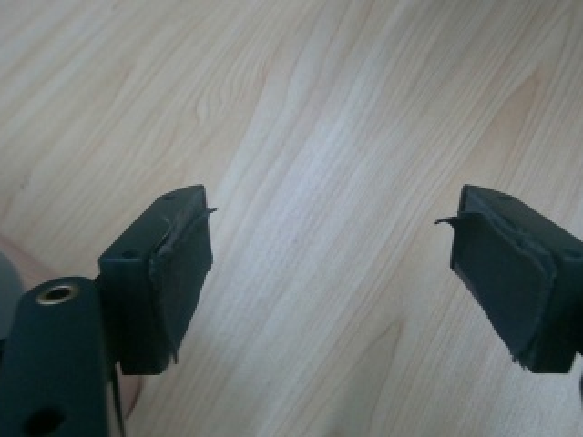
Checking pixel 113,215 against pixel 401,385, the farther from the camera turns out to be pixel 113,215.
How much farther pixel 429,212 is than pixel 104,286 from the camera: 10.4 cm.
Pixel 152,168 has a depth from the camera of 23.0 cm.
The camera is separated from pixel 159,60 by 27.1 cm.
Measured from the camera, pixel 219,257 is 19.4 cm away.
